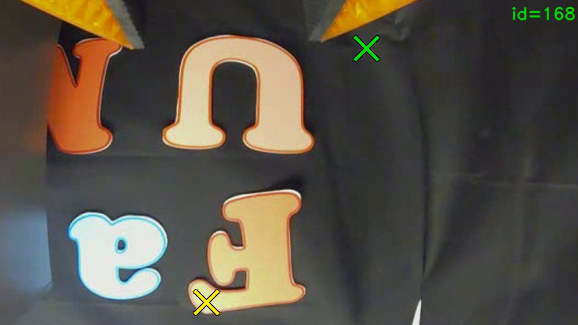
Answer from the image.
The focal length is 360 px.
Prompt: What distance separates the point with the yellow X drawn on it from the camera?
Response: 75.5 cm.

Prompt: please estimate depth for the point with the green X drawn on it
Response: 81.0 cm.

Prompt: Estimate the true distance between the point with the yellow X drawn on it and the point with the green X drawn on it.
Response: 80.5 cm.

